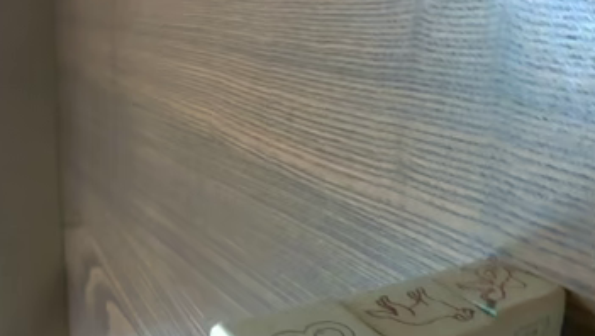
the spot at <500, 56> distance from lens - 16 cm.
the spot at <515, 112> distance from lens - 15 cm.
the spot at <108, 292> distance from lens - 58 cm.
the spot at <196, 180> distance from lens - 36 cm.
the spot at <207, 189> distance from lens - 34 cm.
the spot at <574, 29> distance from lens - 14 cm.
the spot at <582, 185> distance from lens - 14 cm.
